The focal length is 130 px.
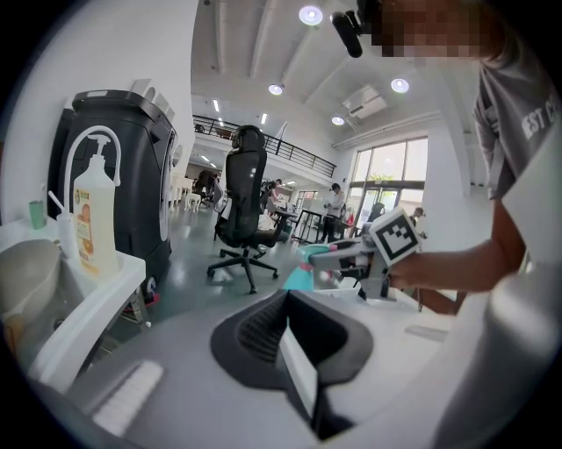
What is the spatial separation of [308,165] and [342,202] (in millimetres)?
3862

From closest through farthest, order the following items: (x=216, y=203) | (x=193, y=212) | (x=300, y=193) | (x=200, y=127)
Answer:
(x=216, y=203) < (x=193, y=212) < (x=200, y=127) < (x=300, y=193)

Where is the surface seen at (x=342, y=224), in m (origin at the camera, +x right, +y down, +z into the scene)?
(0.837, -0.010, 1.869)

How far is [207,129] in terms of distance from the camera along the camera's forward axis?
4.47 meters

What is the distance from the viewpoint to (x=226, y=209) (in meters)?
0.94

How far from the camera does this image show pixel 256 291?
3.353 ft

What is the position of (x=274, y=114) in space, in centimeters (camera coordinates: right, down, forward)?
(-47.8, -506.2, 501.2)

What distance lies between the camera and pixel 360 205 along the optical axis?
527.8 cm

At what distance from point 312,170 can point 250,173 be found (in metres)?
5.94

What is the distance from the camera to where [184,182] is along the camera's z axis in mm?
2626

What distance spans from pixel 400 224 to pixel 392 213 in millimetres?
24

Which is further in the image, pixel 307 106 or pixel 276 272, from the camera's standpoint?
pixel 307 106

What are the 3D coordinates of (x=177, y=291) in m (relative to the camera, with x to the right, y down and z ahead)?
(-0.724, 0.448, 0.705)

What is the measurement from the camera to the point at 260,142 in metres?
0.77

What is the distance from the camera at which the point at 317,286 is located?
57.19 inches

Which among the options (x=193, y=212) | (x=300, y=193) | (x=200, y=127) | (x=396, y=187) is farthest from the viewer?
(x=300, y=193)

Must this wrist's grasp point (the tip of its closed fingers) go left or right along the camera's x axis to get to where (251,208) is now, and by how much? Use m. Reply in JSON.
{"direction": "left", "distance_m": 0.233}

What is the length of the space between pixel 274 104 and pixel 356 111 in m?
3.54

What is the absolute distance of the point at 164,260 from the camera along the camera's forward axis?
80.3 centimetres

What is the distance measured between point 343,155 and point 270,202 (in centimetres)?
579.5

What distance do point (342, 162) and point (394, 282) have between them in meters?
7.30

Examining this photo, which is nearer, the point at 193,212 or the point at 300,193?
the point at 193,212

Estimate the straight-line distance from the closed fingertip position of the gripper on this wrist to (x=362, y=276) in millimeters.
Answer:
197

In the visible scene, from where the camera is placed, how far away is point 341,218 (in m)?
3.16

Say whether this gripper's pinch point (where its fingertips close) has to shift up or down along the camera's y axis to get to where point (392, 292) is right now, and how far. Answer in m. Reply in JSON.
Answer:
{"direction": "down", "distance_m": 0.077}

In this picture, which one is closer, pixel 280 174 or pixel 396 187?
pixel 396 187

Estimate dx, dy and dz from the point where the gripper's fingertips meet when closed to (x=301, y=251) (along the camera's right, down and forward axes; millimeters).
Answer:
(29, 4, 181)
